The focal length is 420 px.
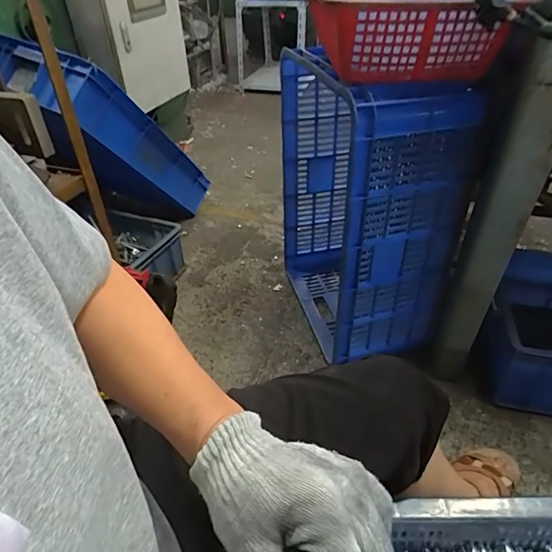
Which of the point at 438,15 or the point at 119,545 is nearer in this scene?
the point at 119,545

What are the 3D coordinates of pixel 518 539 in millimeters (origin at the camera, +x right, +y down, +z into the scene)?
(221, 240, 385)

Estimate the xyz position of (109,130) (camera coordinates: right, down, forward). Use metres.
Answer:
(-0.430, -0.376, 1.089)

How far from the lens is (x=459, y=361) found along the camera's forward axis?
90.3cm

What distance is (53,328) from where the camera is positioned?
21.4cm

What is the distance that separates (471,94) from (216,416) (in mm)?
635

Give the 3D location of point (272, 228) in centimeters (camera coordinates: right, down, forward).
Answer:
(-1.1, -17.2, 151.4)

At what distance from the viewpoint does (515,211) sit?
2.263 ft

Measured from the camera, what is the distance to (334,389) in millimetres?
390

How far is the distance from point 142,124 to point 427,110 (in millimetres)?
785

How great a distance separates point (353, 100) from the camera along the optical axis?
2.018ft

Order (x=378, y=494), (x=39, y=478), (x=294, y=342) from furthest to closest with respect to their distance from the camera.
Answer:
(x=294, y=342)
(x=378, y=494)
(x=39, y=478)

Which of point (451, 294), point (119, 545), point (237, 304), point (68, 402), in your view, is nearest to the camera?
point (68, 402)

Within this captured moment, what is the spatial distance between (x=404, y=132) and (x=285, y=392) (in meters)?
0.45

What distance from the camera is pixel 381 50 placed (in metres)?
0.59

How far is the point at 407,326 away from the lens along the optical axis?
36.38 inches

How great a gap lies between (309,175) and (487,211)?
19.19 inches

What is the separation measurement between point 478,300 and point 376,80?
0.43 m

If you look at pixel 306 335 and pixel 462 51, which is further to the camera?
pixel 306 335

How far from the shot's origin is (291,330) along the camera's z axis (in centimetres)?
110.3

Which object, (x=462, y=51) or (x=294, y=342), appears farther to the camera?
(x=294, y=342)

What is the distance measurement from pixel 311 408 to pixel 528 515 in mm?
212

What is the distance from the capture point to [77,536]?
0.18 meters
